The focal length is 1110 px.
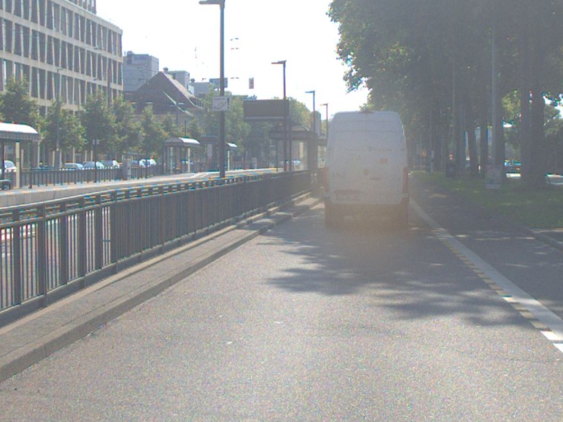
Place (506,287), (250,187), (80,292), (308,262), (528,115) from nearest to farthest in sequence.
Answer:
(80,292)
(506,287)
(308,262)
(250,187)
(528,115)

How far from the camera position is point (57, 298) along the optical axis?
11.1 m

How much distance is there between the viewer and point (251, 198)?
26900 millimetres

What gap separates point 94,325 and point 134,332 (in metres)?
0.36

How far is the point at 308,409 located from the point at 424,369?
6.94ft

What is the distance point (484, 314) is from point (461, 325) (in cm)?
101

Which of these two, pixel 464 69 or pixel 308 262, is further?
pixel 464 69

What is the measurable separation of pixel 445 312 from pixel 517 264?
20.6ft

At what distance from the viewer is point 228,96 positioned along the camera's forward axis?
925 inches

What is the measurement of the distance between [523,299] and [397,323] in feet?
9.50

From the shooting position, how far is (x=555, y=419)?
6.90m

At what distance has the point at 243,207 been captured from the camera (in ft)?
82.2

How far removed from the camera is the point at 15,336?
8.89 m

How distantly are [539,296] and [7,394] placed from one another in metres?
7.64

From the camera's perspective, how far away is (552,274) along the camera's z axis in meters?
16.2

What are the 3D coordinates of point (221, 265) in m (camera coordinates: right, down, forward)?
(-0.87, 0.75, 16.05)

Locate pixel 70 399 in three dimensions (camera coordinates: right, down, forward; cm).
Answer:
(-135, 115, 712)

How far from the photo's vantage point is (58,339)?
8.80m

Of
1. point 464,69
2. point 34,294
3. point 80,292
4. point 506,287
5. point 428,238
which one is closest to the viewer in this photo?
point 34,294

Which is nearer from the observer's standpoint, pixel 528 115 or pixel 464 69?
pixel 528 115

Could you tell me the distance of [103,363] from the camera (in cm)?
834

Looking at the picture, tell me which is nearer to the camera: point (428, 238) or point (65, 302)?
point (65, 302)

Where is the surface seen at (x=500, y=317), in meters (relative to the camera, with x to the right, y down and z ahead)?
(2.20, 1.02, 11.38)
